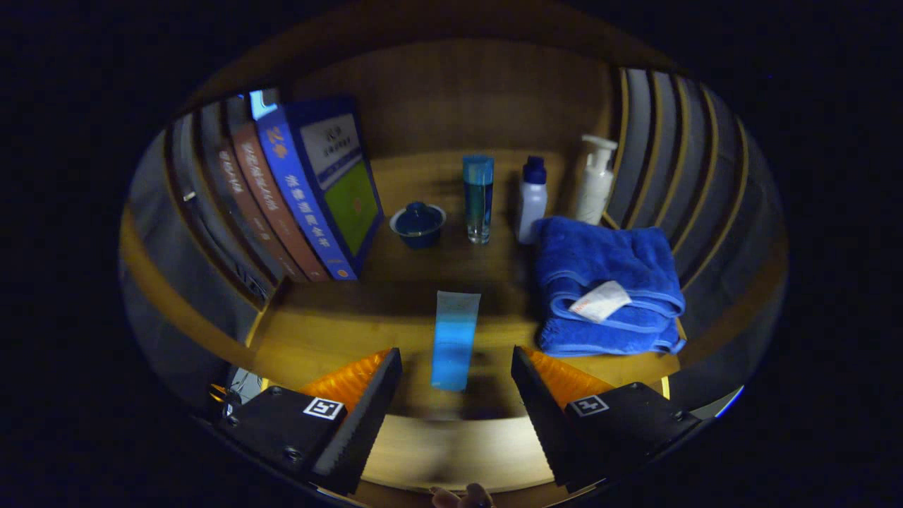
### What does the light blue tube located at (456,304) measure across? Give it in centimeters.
3.6

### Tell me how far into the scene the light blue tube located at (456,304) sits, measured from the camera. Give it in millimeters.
239

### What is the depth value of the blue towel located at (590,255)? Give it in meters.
0.183

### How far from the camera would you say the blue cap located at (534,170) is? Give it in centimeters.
22.8

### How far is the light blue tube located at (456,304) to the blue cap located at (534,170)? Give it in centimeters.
18.9

